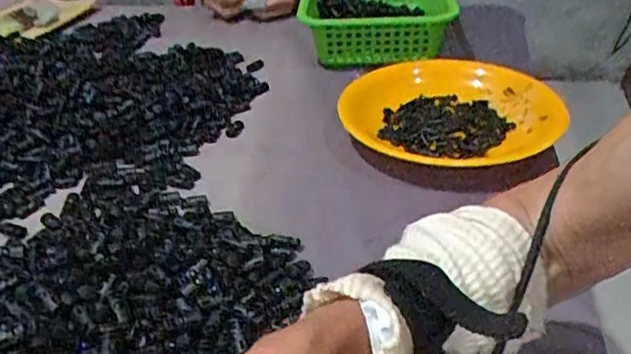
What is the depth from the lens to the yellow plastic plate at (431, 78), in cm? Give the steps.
Edges: (337, 112), (569, 112)
Actual size parallel to the image plane: about 26.7 cm
Size in pixels = 569 - 337 = 232 px
Focal length: about 590 px
Distance from the camera = focal length * actual size / size in pixels = 590 * 26.7 / 232 = 67.9 cm
